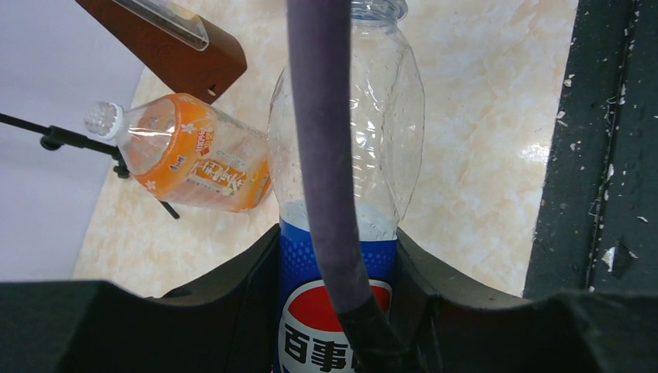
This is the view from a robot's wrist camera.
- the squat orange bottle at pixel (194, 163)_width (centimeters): 9.9
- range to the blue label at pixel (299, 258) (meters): 0.105
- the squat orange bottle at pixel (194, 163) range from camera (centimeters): 31.5
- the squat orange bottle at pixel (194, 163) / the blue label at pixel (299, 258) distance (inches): 9.7
